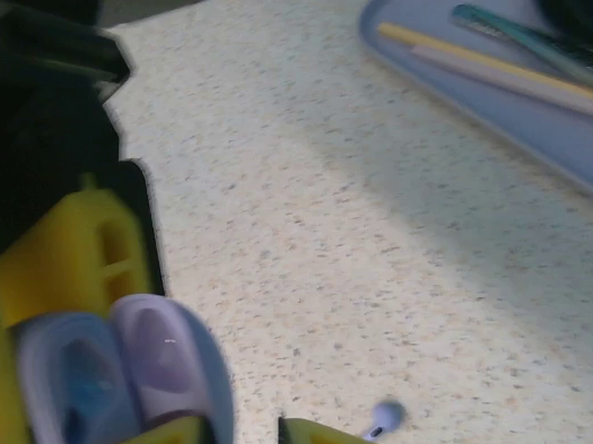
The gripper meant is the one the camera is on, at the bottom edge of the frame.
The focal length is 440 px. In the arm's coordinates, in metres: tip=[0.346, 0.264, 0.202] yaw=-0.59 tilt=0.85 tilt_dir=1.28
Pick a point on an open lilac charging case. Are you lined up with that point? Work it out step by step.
Open lilac charging case: at (79, 390)
Spot straight below the gripper: (245, 439)
Offset right in the picture ≈ -0.026 m
Offset up in the picture ≈ 0.009 m
Picture right, in the arm's axes = (cos(yaw), sin(yaw)) = (cos(-0.59), sin(-0.59)) = (0.831, -0.556)
Picture up, in the arm's axes = (-sin(yaw), cos(yaw)) = (0.556, 0.831)
Move = offset right * picture right + offset up * picture up = -0.026 * (0.831, -0.556) + 0.009 * (0.556, 0.831) = (-0.017, 0.022) m
Target = tip + move = (0.346, 0.264) + (-0.017, 0.022) = (0.329, 0.286) m
Length of the move = sqrt((-0.017)^2 + 0.022^2) = 0.028 m
Lined up (within 0.02 m)? 0.028 >= 0.02, so no
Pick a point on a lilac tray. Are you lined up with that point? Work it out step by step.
Lilac tray: at (511, 111)
Spot straight below the gripper: (245, 439)
Offset right in the picture ≈ 0.121 m
Offset up in the picture ≈ 0.193 m
Picture right, in the arm's axes = (cos(yaw), sin(yaw)) = (cos(-0.59), sin(-0.59)) = (0.831, -0.556)
Picture up, in the arm's axes = (-sin(yaw), cos(yaw)) = (0.556, 0.831)
Move = offset right * picture right + offset up * picture up = 0.121 * (0.831, -0.556) + 0.193 * (0.556, 0.831) = (0.208, 0.093) m
Target = tip + move = (0.346, 0.264) + (0.208, 0.093) = (0.554, 0.357) m
Length of the move = sqrt(0.208^2 + 0.093^2) = 0.228 m
Lined up (within 0.02 m)? 0.228 >= 0.02, so no
